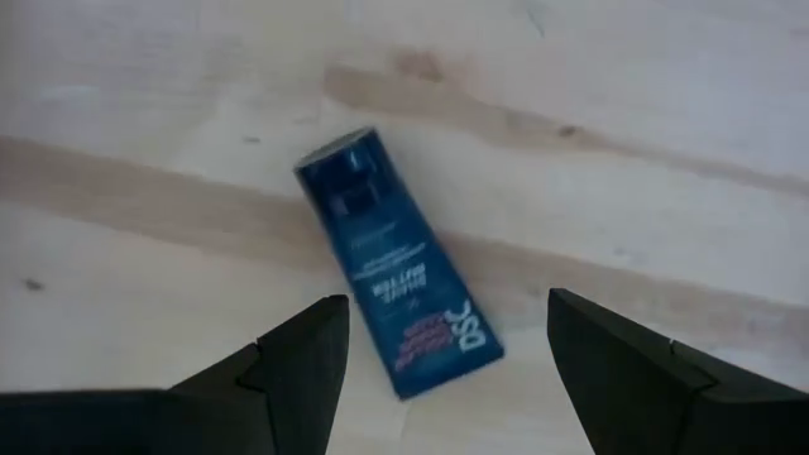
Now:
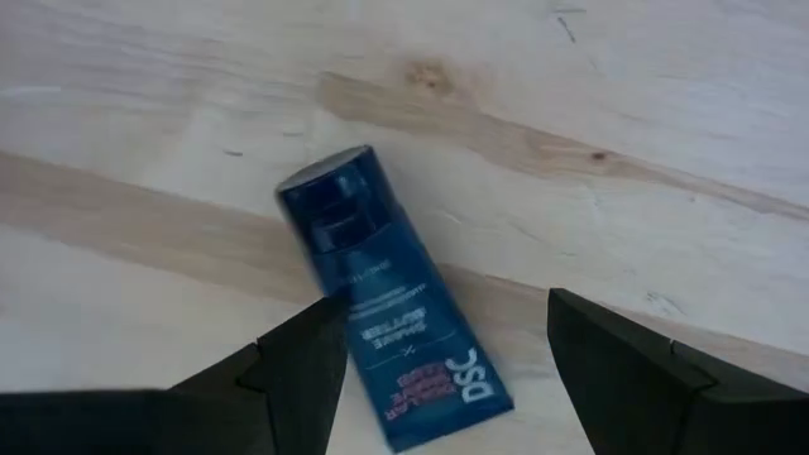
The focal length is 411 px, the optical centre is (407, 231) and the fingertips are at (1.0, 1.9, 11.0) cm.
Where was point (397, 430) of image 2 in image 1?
[403, 379]
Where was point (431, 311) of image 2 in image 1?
[430, 268]
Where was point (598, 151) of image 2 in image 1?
[568, 126]
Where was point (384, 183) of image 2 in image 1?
[387, 159]
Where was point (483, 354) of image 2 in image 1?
[476, 306]
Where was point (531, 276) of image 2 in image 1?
[517, 236]
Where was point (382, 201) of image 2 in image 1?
[386, 174]
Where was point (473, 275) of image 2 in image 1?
[466, 235]
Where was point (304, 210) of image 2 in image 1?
[320, 183]
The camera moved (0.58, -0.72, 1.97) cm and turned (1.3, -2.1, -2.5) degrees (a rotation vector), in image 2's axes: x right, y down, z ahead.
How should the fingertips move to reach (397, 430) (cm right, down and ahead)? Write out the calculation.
In image 1: (403, 379)
Lens distortion: small
With the camera's turn undone = (403, 379) rotated by (-1.3, 2.1, 2.5) degrees = (411, 390)
Shift in y = 390 − 430 = -40 px
Pixels from centre = 390 − 231 = 159 px
Depth = (focal length × move down − pixels from centre × move ahead) / shift = (411 × (-0.72) − 159 × 1.97) / (-40) = (-295.92 − 313.23) / (-40) = -609.15 / (-40) = 15.2 cm
Right of the camera = (x − centre x) × depth / focal length = (397 − 407) × 15.2 / 411 = -0.4 cm
Down from the camera = (y − centre y) × depth / focal length = (430 − 231) × 15.2 / 411 = 7.4 cm
Offset = (right, down, depth) − fingertips = (-0.4, 7.4, 15.2) − (1.0, 1.9, 11.0) = (-1.4, 5.5, 4.2) cm
Would closing now pinch that exact spot? no
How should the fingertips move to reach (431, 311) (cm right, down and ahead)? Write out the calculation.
In image 1: (430, 268)
Lens distortion: small
With the camera's turn undone = (430, 268) rotated by (-1.3, 2.1, 2.5) degrees = (443, 279)
Shift in y = 279 − 311 = -32 px
Pixels from centre = 279 − 231 = 48 px
Depth = (focal length × move down − pixels from centre × move ahead) / shift = (411 × (-0.72) − 48 × 1.97) / (-32) = (-295.92 − 94.56) / (-32) = -390.48 / (-32) = 12.2 cm
Right of the camera = (x − centre x) × depth / focal length = (431 − 407) × 12.2 / 411 = 0.7 cm
Down from the camera = (y − centre y) × depth / focal length = (311 − 231) × 12.2 / 411 = 2.4 cm
Offset = (right, down, depth) − fingertips = (0.7, 2.4, 12.2) − (1.0, 1.9, 11.0) = (-0.3, 0.5, 1.2) cm
Would closing now pinch that exact spot? maybe
